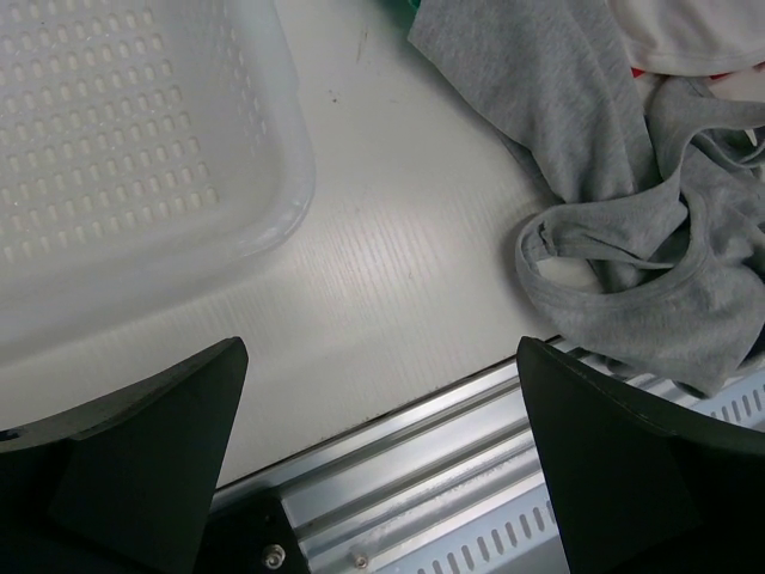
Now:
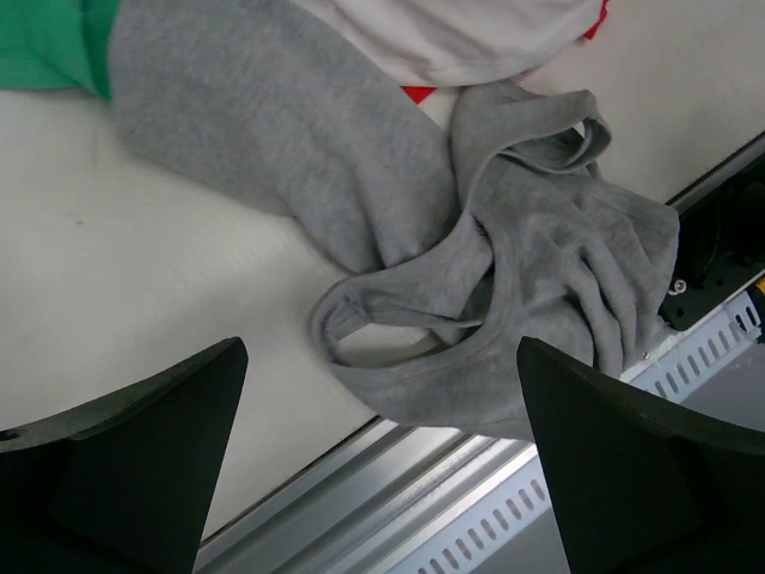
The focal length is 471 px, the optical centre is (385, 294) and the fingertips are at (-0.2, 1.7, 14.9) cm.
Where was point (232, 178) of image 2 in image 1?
[485, 92]
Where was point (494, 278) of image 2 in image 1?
[690, 230]
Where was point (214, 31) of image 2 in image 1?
out of view
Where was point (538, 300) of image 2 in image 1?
[728, 255]
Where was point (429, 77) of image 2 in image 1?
[646, 60]
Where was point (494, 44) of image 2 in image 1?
[722, 38]
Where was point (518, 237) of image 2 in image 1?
[711, 202]
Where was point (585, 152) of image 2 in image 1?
[759, 154]
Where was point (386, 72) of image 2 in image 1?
[622, 43]
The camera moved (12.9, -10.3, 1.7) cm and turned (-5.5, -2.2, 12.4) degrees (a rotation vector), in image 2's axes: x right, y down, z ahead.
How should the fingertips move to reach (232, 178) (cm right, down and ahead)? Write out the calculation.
Same point in image 1: (485, 92)
Lens distortion: small
With the camera's turn undone = (485, 92) rotated by (5.5, 2.2, -12.4) degrees = (456, 14)
Parallax in x = 456 - 232 = 224 px
Pixels from centre = 456 - 385 = 71 px
Depth = (focal length * move right - pixels from centre * move ahead) / parallax = (471 * 12.9 - 71 * 1.7) / 224 = (6075.9 - 120.7) / 224 = 5955.2 / 224 = 26.6 cm
Right of the camera = (x - centre x) * depth / focal length = (232 - 385) * 26.6 / 471 = -8.6 cm
Down from the camera = (y - centre y) * depth / focal length = (178 - 294) * 26.6 / 471 = -6.6 cm
Offset = (right, down, depth) - fingertips = (-8.6, -6.6, 26.6) - (-0.2, 1.7, 14.9) = (-8.4, -8.3, 11.7) cm
Between the fingers? no
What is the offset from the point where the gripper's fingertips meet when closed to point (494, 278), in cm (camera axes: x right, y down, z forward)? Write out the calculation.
Same point in image 1: (690, 230)
Lens distortion: small
With the camera's turn undone = (690, 230) rotated by (5.5, 2.2, -12.4) degrees = (697, 111)
Parallax in x = 697 - 494 = 203 px
Pixels from centre = 697 - 385 = 312 px
Depth = (focal length * move right - pixels from centre * move ahead) / parallax = (471 * 12.9 - 312 * 1.7) / 203 = (6075.9 - 530.4) / 203 = 5545.5 / 203 = 27.3 cm
Right of the camera = (x - centre x) * depth / focal length = (494 - 385) * 27.3 / 471 = 6.3 cm
Down from the camera = (y - centre y) * depth / focal length = (278 - 294) * 27.3 / 471 = -0.9 cm
Offset = (right, down, depth) - fingertips = (6.3, -0.9, 27.3) - (-0.2, 1.7, 14.9) = (6.5, -2.6, 12.4) cm
Between the fingers? no
